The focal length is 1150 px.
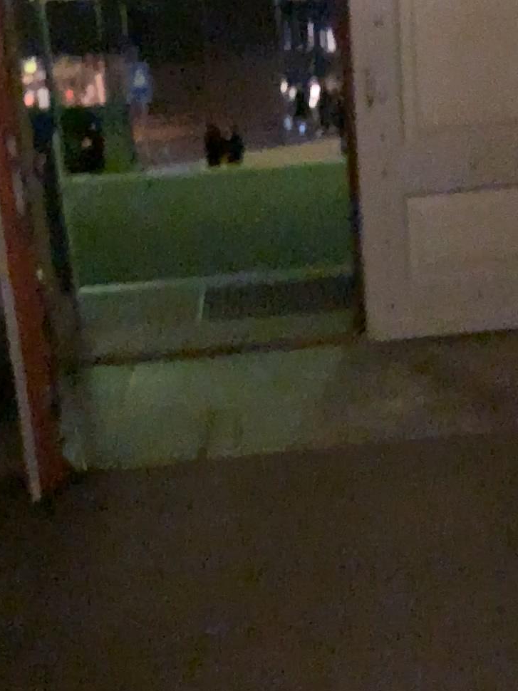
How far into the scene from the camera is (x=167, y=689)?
105 inches

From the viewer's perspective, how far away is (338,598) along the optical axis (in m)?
3.01

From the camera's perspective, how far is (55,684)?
2.74 metres

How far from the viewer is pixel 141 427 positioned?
4.39 metres

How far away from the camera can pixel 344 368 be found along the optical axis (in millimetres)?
4874

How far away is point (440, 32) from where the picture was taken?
15.6ft

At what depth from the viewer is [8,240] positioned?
11.4 ft

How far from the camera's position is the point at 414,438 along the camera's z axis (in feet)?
13.3

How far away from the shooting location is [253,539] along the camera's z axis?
11.1ft
